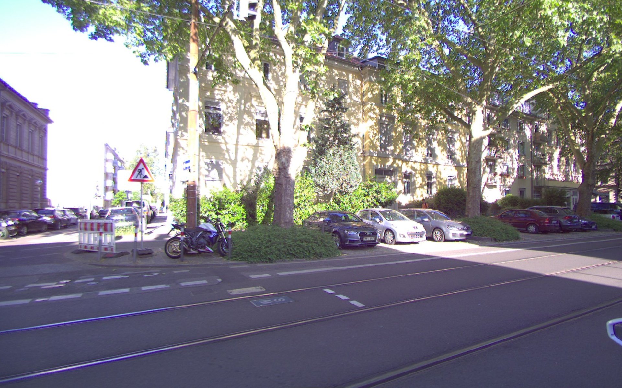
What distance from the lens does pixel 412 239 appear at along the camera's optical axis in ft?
43.4

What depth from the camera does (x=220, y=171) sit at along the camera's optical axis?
826 inches

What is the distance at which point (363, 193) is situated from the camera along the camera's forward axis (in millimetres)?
23236

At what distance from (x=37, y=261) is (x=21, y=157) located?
26588 millimetres

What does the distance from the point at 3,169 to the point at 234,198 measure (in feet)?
71.1

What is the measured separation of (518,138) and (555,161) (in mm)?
10276

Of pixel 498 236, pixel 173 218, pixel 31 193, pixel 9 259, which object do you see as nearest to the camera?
pixel 9 259

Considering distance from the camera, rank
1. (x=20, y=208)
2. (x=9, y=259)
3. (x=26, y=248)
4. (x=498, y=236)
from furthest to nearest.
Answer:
(x=20, y=208) > (x=498, y=236) > (x=26, y=248) > (x=9, y=259)

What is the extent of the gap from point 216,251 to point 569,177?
54814 mm

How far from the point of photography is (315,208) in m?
20.8

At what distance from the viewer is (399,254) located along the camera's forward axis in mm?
9869

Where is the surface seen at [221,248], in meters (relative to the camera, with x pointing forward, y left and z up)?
(9.54, 2.76, -1.51)

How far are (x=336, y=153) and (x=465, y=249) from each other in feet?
36.1

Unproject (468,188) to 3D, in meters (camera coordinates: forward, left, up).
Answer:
(17.22, -8.39, 0.40)

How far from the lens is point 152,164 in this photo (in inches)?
2432

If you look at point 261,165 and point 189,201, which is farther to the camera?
point 261,165

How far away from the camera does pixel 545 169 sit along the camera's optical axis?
143 feet

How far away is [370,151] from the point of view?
26.4 meters

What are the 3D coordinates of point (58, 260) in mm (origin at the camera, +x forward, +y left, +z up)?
(8930, 7149, -1730)

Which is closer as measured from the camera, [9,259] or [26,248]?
[9,259]

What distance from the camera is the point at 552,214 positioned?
19.4m

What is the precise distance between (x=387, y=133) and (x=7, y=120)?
1221 inches

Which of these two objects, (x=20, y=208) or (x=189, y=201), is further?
(x=20, y=208)
